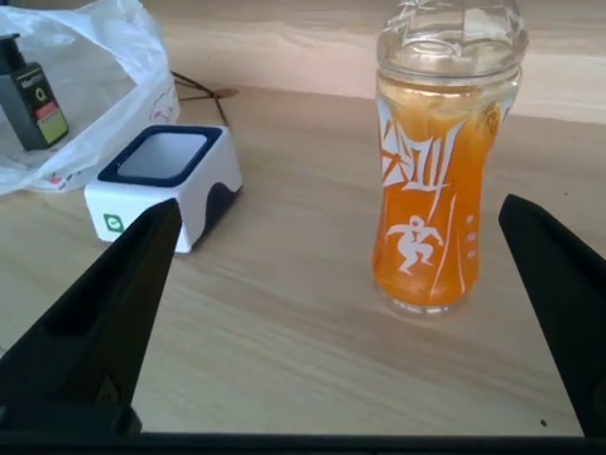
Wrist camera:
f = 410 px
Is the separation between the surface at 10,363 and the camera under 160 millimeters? Yes.
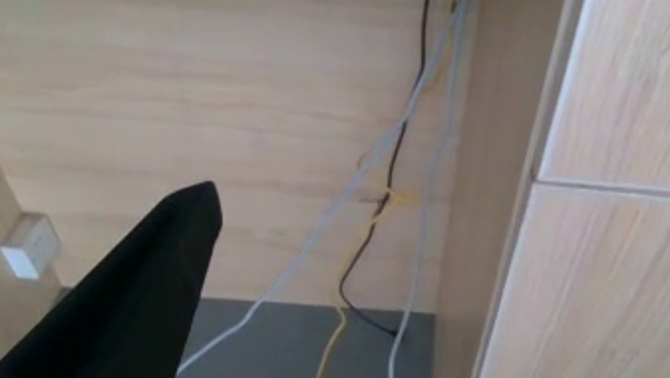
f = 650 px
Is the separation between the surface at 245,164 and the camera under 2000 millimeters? Yes.
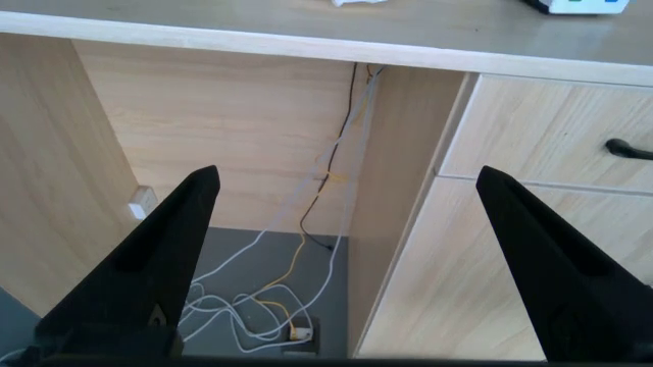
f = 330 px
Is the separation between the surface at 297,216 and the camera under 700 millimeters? No.
